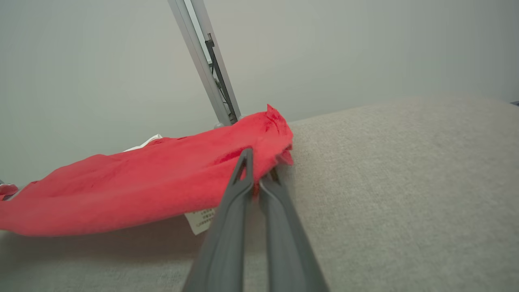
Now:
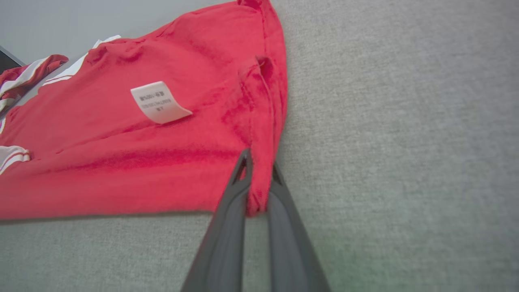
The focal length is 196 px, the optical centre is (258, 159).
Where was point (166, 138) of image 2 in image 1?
out of view
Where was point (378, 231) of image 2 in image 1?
out of view
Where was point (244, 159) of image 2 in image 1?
on the gripper
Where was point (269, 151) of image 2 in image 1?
moved
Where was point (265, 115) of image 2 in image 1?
moved
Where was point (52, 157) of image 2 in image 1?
out of view
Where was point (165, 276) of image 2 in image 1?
out of view
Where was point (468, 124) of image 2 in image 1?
out of view
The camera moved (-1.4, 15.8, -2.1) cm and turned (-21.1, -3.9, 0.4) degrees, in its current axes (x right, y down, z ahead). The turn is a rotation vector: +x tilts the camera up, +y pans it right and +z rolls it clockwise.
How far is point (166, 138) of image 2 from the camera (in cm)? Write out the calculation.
Match in image 1: out of view, so can't triangulate
Depth by eye ≈ 14.1 cm
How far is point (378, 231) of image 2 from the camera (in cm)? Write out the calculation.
Match in image 1: out of view, so can't triangulate
Depth by eye ≈ 8.5 cm
